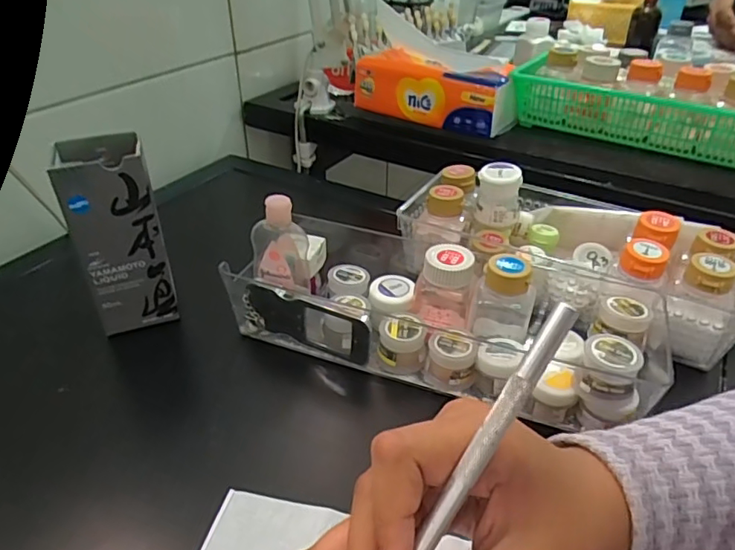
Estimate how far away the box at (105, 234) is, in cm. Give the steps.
Endpoints: (89, 137), (136, 328)
Physical span: about 14.7 cm
Span in pixels = sqrt((136 - 89)^2 + (328 - 137)^2) = 197 px
Focal length: about 540 px
Depth = focal length * physical span / span in pixels = 540 * 14.7 / 197 = 40.3 cm
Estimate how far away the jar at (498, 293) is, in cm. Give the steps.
Endpoints: (515, 254), (495, 338)
Physical span: about 5.9 cm
Span in pixels = sqrt((515 - 495)^2 + (338 - 254)^2) = 86 px
Depth = focal length * physical span / span in pixels = 540 * 5.9 / 86 = 37.0 cm
